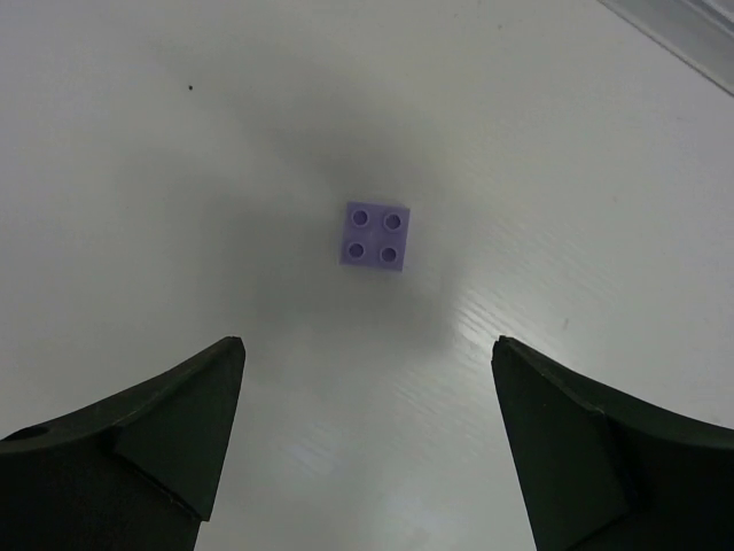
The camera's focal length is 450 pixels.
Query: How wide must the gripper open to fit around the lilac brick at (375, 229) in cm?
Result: 3.2 cm
